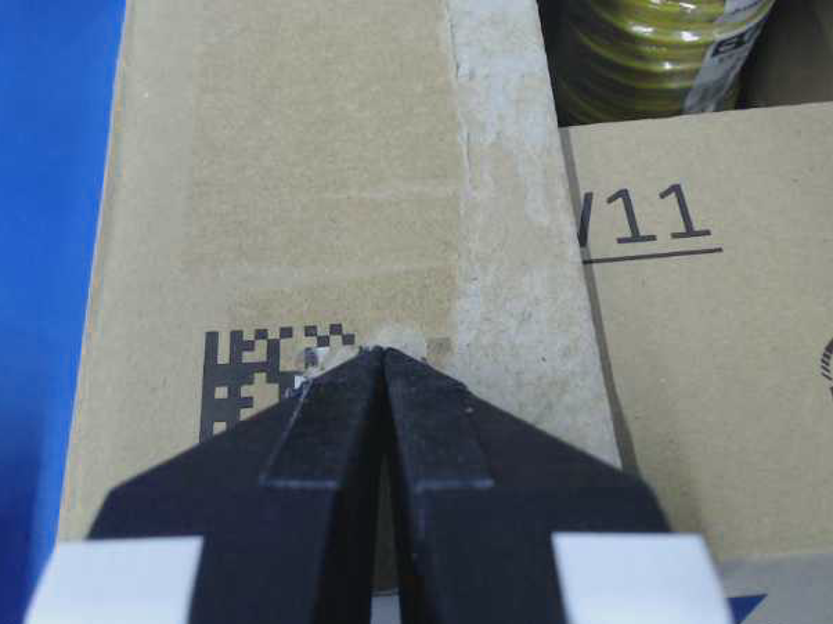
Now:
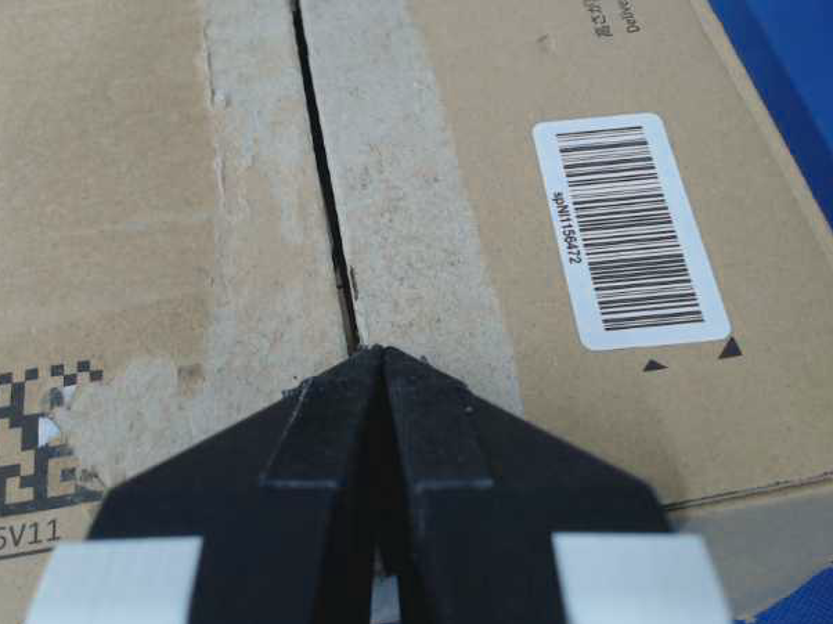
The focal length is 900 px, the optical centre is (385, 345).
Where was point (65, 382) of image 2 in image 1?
[319, 343]
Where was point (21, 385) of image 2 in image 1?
[276, 342]
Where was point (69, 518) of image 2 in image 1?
hidden
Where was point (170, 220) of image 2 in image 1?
[416, 191]
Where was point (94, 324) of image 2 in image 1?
[345, 289]
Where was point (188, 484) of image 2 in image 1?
on the gripper
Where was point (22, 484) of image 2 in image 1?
hidden
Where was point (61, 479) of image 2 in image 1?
hidden
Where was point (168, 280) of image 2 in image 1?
[415, 251]
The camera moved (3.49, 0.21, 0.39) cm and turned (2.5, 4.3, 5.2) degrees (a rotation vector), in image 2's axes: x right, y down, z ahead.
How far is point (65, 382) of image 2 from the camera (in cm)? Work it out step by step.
In image 1: (319, 343)
Lens distortion: small
Without the rotation = (319, 343) rotated by (-2.5, -4.3, -5.2) degrees = (252, 392)
Shift in x = 252 - 65 = 187 px
Pixels from centre = 252 - 385 = -133 px
Depth = (focal length * move right - pixels from centre * move ahead) / shift = (900 * 3.49 - (-133) * 0.39) / 187 = (3141 - (-51.87)) / 187 = 3192.87 / 187 = 17.1 cm
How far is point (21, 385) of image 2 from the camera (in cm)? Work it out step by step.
In image 1: (276, 342)
Lens distortion: small
Without the rotation = (276, 342) rotated by (-2.5, -4.3, -5.2) degrees = (209, 395)
Shift in x = 209 - 21 = 188 px
Pixels from centre = 209 - 385 = -176 px
Depth = (focal length * move right - pixels from centre * move ahead) / shift = (900 * 3.49 - (-176) * 0.39) / 188 = (3141 - (-68.64)) / 188 = 3209.64 / 188 = 17.1 cm
